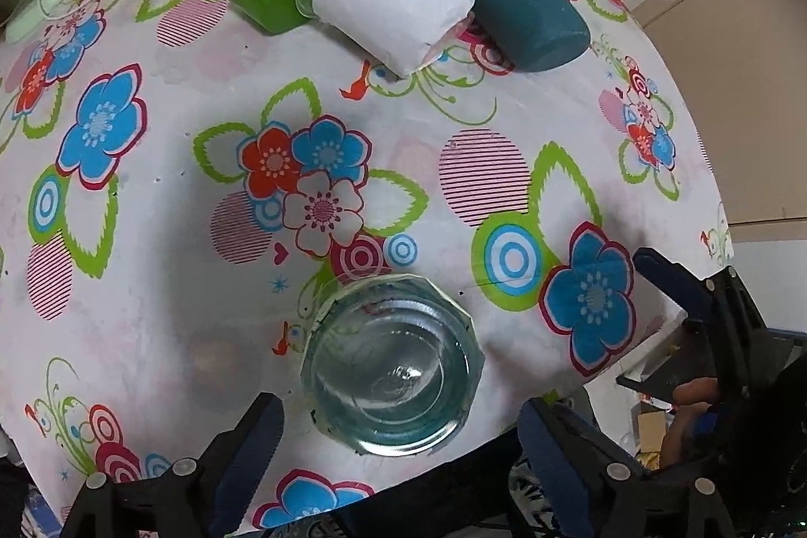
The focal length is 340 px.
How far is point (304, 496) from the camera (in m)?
0.174
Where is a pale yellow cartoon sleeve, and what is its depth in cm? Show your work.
Position in the image: (392, 368)
Endpoints: (363, 453), (421, 276)
Span in the image = sqrt((421 - 363)^2 + (453 - 276)^2) = 186 px
True span: about 6.3 cm
Distance from the camera = focal length * true span / span in the image = 340 * 6.3 / 186 = 11.5 cm
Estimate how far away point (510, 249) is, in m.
0.184
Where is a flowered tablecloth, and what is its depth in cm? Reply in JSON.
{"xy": [172, 262], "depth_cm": 15.5}
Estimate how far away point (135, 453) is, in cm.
15.5
